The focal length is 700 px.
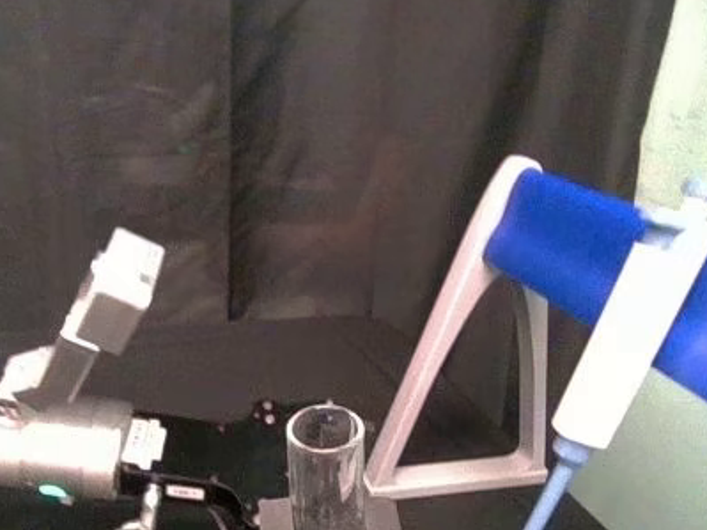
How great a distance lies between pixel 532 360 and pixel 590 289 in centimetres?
16.3

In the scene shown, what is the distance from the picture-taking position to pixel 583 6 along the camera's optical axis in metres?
0.81

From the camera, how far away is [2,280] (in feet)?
2.41

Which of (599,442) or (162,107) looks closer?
(599,442)

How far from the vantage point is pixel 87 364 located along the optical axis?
1.042ft

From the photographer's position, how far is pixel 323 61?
783 mm

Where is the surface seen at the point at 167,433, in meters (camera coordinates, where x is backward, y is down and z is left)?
(-0.392, 0.098, 0.108)

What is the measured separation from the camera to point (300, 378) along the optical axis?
740mm

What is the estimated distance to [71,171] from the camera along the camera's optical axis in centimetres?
71.7

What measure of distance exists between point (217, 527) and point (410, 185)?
1.632 ft

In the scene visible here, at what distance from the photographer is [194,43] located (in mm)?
713

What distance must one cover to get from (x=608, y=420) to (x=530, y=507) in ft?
0.84

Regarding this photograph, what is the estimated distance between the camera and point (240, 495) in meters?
0.37

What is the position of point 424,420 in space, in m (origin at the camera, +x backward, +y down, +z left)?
(-0.681, 0.151, -0.067)

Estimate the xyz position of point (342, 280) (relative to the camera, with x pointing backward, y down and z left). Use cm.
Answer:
(-89.6, 2.1, 1.5)

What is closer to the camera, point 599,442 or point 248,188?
point 599,442

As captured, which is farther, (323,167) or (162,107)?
(323,167)

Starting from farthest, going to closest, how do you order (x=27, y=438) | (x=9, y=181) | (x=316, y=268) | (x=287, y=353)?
(x=316, y=268) > (x=287, y=353) > (x=9, y=181) > (x=27, y=438)

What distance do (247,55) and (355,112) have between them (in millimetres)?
140

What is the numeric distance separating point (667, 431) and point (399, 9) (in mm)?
596

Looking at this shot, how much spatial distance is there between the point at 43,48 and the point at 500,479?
587 mm

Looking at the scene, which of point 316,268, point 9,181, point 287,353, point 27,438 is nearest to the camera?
point 27,438

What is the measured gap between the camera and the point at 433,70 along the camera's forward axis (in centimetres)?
81.7
